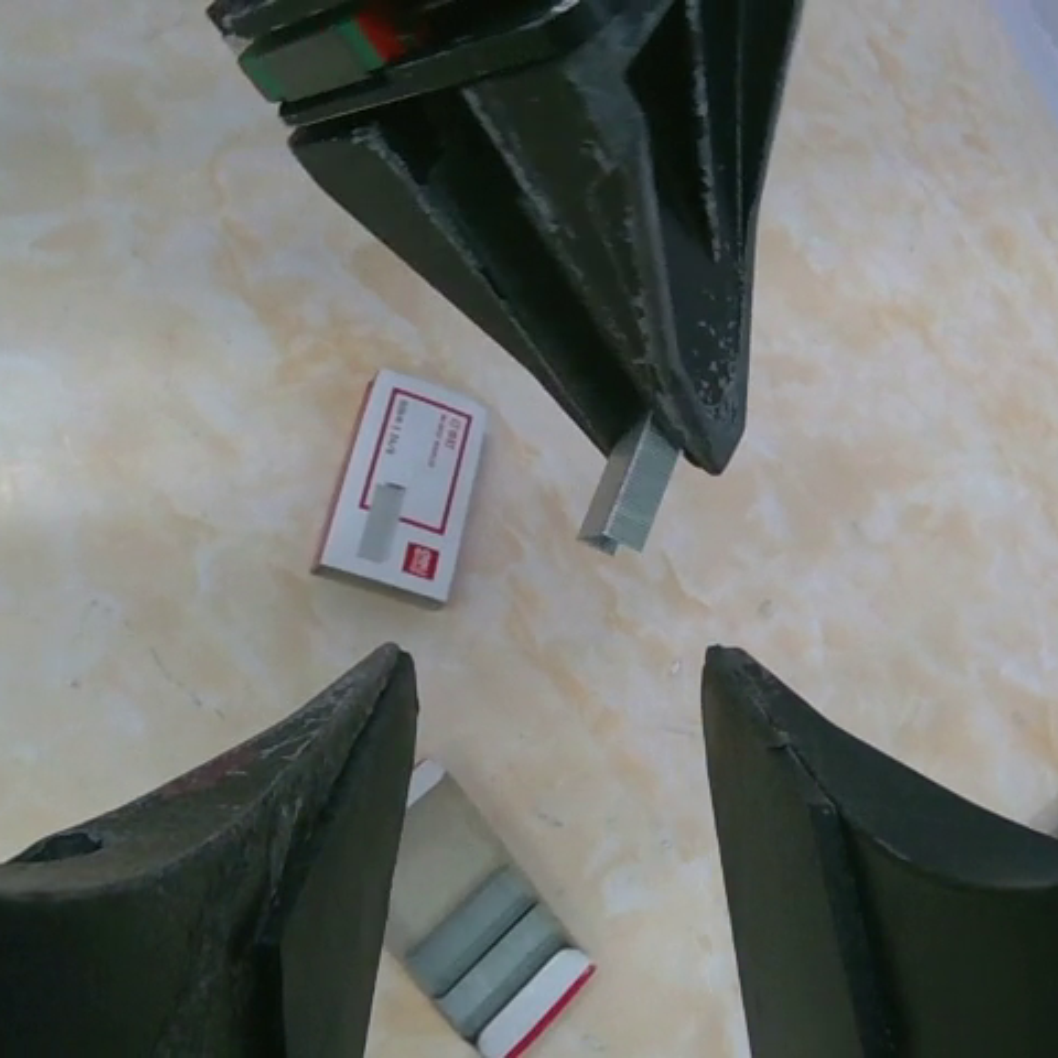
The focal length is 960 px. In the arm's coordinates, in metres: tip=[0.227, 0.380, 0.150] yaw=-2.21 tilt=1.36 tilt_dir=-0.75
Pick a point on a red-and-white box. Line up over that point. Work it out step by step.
Red-and-white box: at (411, 468)
Spot straight below the gripper: (342, 813)
Error right in the image ≈ 0.005 m
Error up in the image ≈ 0.100 m
Image right, in the arm's axes = (cos(yaw), sin(yaw)) = (cos(-2.21), sin(-2.21)) = (-0.597, -0.803)
Image up, in the arm's axes = (-sin(yaw), cos(yaw)) = (0.803, -0.597)
Move = error right × image right + error up × image up = 0.005 × (-0.597, -0.803) + 0.100 × (0.803, -0.597) = (0.077, -0.064) m
New position = tip + move = (0.227, 0.380) + (0.077, -0.064) = (0.304, 0.316) m
Distance to move = √(0.077² + (-0.064)²) = 0.100 m
Lined up already (within 0.02 m)? 0.100 ≥ 0.02, so no
